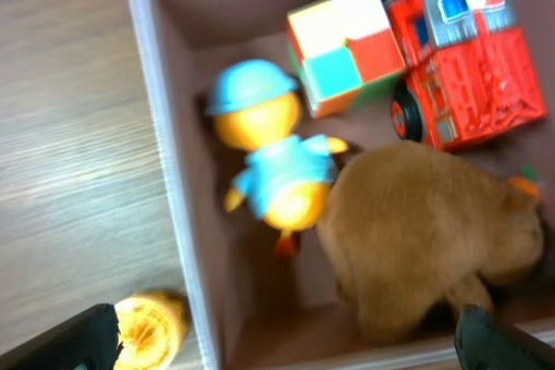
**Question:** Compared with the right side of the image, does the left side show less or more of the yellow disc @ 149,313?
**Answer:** more

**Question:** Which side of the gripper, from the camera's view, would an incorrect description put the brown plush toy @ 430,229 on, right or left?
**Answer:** left

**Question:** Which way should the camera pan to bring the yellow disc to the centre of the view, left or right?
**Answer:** left

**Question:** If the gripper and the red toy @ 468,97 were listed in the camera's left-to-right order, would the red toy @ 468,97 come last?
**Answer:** yes

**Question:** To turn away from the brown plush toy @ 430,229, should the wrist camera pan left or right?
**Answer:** left

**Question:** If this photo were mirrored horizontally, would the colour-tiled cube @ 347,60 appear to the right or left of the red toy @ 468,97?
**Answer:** right

